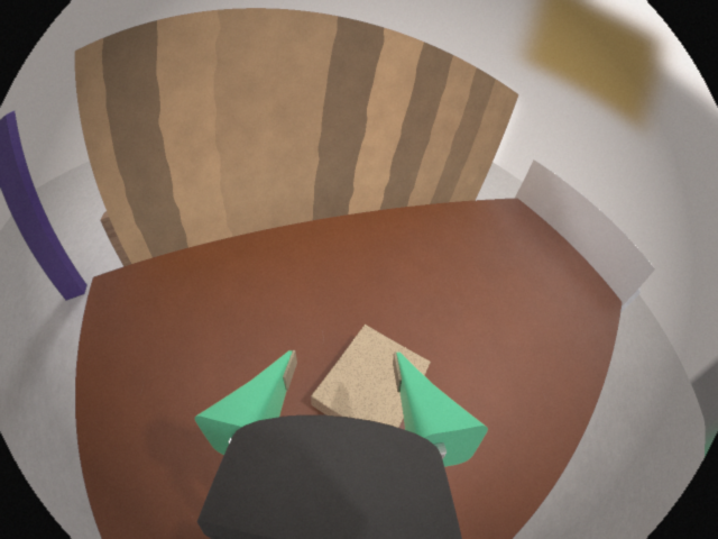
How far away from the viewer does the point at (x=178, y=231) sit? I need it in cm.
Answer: Around 49.5 cm.
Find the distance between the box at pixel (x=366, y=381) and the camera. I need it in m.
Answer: That's 0.223 m.
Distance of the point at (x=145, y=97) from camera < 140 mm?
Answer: No
